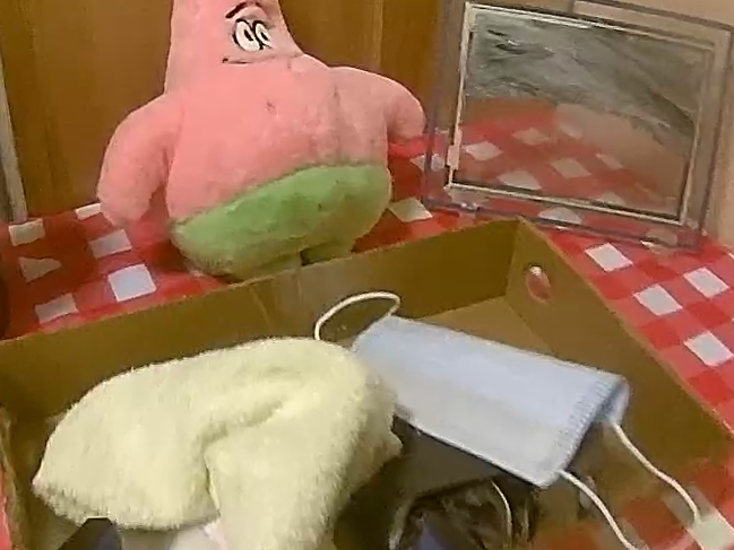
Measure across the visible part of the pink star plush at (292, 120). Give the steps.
Real size: about 16.0 cm
Edges: (167, 69), (388, 160)
Size in the image = sqrt((388 - 167)^2 + (160 - 69)^2) = 239 px
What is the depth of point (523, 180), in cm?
60.5
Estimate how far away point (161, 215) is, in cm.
53.6
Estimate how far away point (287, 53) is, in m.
0.528
